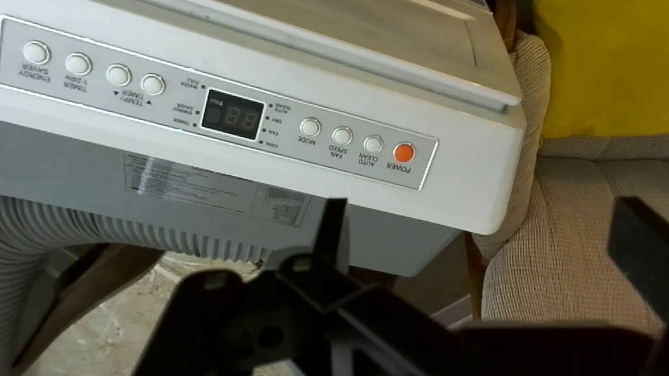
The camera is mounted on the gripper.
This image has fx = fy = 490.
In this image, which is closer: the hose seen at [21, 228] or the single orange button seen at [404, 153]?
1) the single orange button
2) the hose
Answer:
1
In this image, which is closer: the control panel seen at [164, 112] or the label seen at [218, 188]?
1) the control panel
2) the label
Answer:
1
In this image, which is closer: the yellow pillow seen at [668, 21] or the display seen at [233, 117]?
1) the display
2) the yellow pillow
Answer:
1
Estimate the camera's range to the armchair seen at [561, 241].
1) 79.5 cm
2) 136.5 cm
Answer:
1
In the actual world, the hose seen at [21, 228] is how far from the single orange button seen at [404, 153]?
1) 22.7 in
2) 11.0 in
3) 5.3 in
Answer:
1
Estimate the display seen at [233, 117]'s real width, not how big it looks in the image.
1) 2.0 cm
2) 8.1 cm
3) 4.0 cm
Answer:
3
